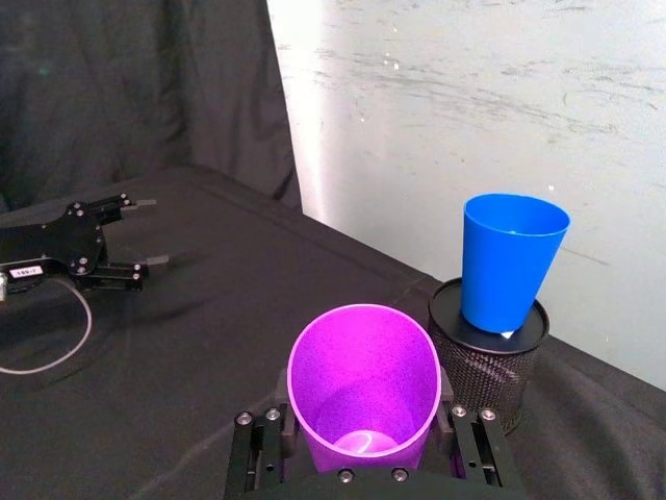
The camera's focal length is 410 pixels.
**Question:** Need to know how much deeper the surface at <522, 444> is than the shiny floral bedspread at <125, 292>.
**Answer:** not in the image

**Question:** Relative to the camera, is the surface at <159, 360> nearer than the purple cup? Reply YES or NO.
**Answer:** NO

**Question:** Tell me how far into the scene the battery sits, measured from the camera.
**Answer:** not visible

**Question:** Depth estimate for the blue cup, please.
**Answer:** 24.6cm

